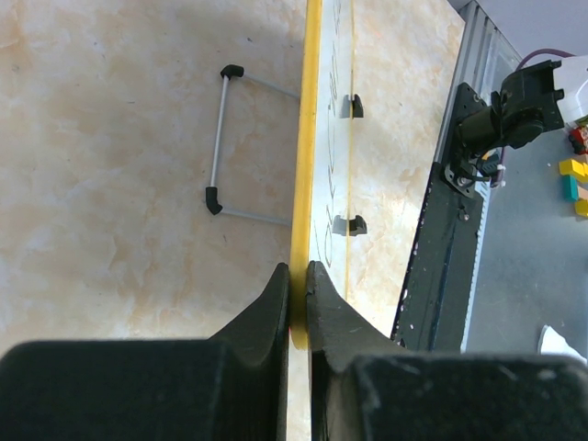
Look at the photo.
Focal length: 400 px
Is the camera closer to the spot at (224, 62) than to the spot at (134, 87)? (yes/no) No
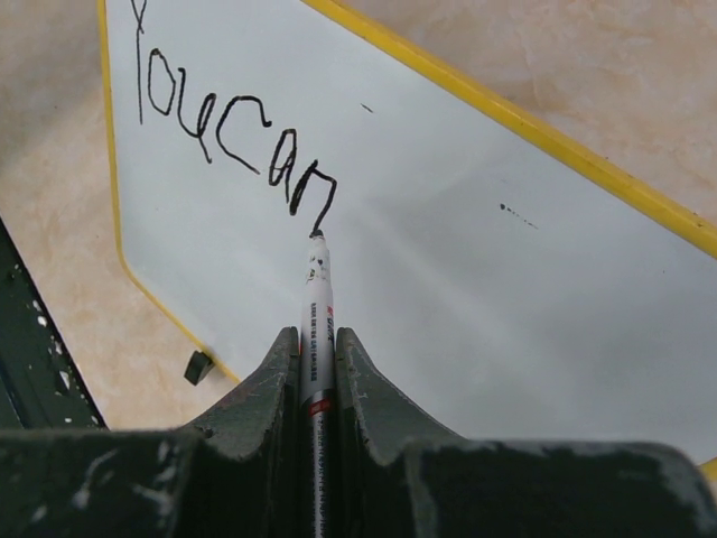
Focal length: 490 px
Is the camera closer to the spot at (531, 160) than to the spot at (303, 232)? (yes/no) Yes
